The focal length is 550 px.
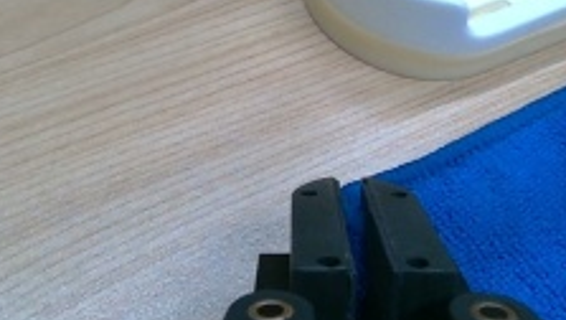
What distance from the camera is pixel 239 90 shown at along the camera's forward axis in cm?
14.2

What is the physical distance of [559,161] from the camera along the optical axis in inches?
5.12

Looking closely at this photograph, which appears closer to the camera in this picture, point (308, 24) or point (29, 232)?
point (29, 232)

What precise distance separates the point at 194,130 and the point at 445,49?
0.223 feet

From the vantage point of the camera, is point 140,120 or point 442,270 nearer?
point 442,270

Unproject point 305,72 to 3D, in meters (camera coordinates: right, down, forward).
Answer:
(0.006, -0.023, 0.149)

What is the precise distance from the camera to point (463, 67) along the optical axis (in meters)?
0.15

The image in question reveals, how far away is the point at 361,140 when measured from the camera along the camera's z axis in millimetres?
138

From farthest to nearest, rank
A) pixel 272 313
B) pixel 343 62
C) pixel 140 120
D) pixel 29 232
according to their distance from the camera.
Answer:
pixel 343 62, pixel 140 120, pixel 29 232, pixel 272 313

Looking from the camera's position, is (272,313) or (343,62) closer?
(272,313)

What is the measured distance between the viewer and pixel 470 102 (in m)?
0.15

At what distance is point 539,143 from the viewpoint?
5.28 inches

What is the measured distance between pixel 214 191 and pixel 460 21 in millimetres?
74

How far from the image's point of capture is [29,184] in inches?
4.67

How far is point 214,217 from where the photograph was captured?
12.0 centimetres

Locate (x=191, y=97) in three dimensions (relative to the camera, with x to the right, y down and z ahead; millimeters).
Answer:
(-22, -15, 139)

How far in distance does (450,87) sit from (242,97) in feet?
0.19

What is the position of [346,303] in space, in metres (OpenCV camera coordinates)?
(0.009, 0.020, 0.074)

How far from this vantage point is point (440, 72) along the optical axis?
15.1cm

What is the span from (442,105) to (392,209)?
0.07 meters

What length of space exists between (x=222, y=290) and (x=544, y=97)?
0.11 meters

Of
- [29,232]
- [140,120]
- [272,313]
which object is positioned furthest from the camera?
[140,120]
